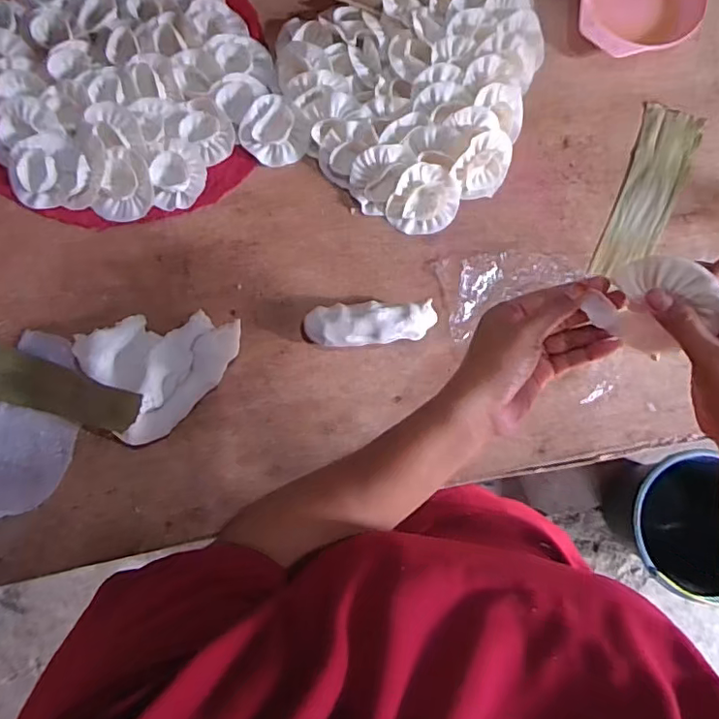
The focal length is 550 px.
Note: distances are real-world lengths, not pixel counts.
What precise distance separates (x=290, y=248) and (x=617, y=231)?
360mm

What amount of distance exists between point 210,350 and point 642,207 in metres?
0.493

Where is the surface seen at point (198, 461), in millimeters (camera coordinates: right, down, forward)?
(-157, 100, 539)

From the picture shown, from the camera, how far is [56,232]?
0.565 m

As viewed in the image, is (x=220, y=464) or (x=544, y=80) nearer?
(x=220, y=464)

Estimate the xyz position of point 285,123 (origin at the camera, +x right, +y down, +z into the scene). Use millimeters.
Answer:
(-81, -257, 602)

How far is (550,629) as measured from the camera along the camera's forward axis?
29.9cm

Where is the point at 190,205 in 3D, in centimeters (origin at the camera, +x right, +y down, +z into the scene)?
(-18.0, -16.4, 59.0)

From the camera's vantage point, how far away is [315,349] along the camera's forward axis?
1.851 feet

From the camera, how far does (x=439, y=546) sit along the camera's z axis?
13.74 inches

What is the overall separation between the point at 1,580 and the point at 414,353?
434mm

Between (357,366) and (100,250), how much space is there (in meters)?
0.289

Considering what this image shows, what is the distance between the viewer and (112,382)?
19.67 inches

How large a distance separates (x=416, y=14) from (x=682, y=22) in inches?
12.92

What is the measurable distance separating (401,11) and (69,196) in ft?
1.354

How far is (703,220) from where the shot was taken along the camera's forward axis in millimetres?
621

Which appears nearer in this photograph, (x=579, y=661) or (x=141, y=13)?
(x=579, y=661)

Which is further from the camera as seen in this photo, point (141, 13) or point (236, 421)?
point (141, 13)

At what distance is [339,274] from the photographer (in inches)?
22.96

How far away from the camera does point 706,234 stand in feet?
2.019

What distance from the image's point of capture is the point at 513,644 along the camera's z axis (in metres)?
0.287

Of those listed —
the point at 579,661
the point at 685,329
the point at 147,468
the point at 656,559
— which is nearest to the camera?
the point at 579,661

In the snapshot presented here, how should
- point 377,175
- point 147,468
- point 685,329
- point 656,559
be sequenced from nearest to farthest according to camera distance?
point 685,329 < point 147,468 < point 377,175 < point 656,559
